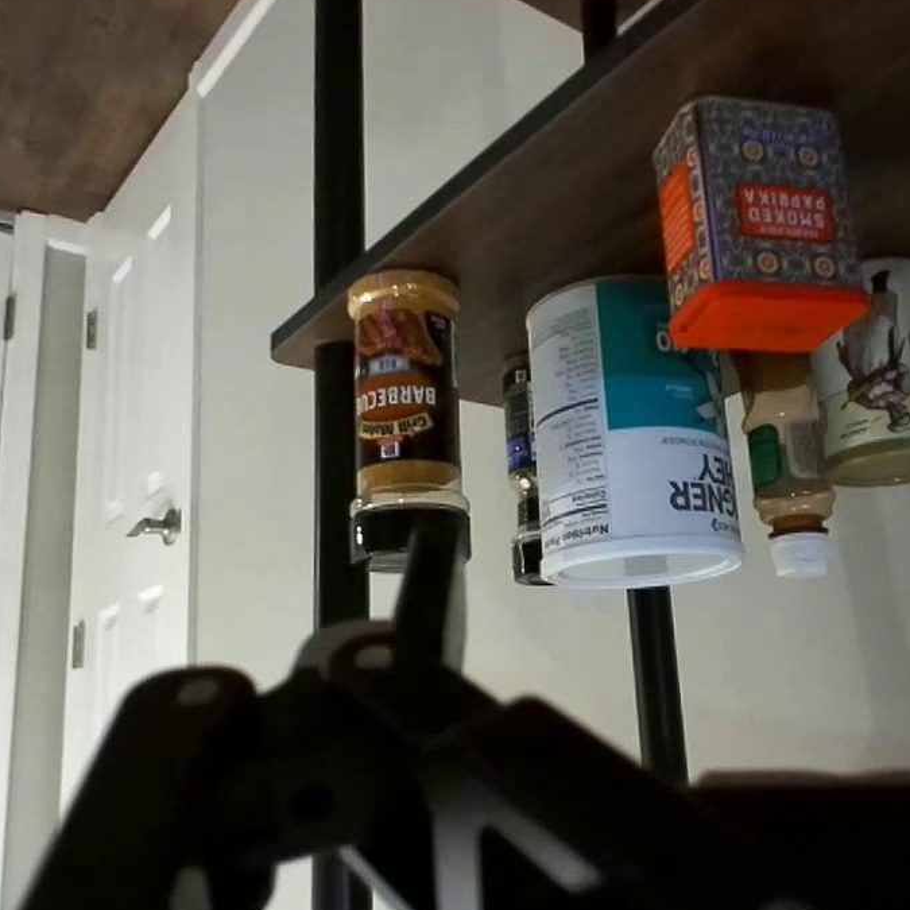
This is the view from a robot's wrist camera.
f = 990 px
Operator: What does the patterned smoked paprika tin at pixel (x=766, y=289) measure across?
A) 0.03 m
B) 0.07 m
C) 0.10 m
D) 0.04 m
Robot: B) 0.07 m
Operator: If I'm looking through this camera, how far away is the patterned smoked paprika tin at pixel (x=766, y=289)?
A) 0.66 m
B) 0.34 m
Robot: B) 0.34 m
